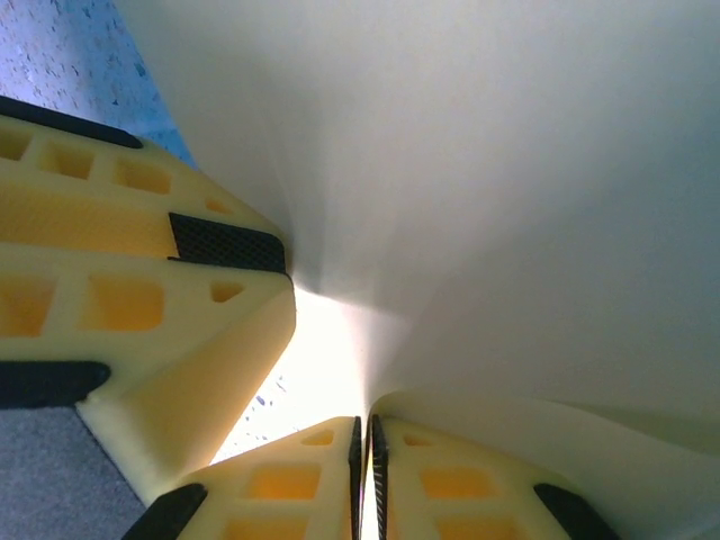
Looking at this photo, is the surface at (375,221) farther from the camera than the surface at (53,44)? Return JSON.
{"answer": false}
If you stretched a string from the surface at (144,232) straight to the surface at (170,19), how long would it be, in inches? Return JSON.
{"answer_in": 1.7}
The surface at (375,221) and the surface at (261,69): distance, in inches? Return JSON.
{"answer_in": 1.3}
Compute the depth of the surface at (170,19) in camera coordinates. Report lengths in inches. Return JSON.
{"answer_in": 3.4}
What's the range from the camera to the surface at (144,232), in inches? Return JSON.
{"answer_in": 3.1}
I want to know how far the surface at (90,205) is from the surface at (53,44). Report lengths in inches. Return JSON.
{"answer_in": 3.5}
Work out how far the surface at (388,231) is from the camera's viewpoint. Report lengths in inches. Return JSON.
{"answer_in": 2.8}
